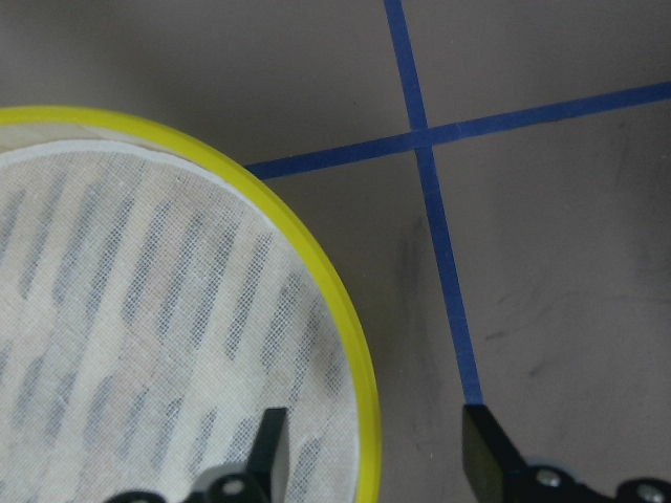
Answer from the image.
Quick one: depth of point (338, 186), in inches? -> 11.0 in
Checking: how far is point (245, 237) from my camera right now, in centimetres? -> 17.5 cm
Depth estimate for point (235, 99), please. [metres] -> 0.282 m
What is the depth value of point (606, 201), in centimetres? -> 28.0 cm
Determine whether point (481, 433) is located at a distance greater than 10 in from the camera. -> no
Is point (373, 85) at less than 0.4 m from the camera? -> yes
